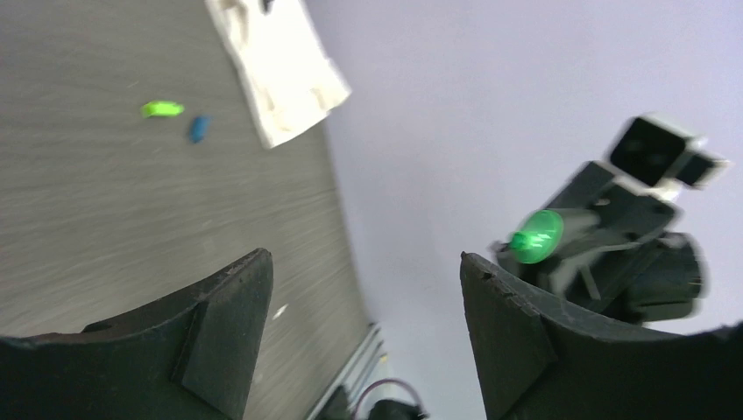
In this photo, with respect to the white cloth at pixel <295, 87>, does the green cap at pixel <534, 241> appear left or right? Right
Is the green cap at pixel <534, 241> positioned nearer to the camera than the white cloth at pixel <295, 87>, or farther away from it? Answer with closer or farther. Closer
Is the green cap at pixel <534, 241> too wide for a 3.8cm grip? No
